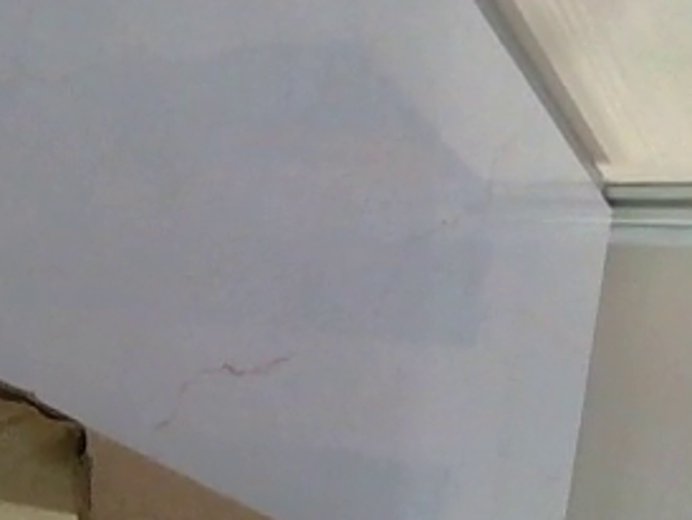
depth of pixel (589, 463)
I need it in cm.
=> 79.7 centimeters
Compared to pixel (473, 455), how much farther from the lens is pixel (564, 347)? I need it in cm.
=> 13.5 centimeters
What is the depth value of pixel (21, 145)? I need it in cm.
=> 26.2 centimeters
i need the depth for pixel (301, 283)
I need it in cm.
=> 39.2 centimeters
If I'm looking through this camera, how far away is pixel (183, 468)? I need it in cm.
=> 33.0 centimeters
what is distance of pixel (117, 329) to the camera
I need it in cm.
=> 29.8 centimeters
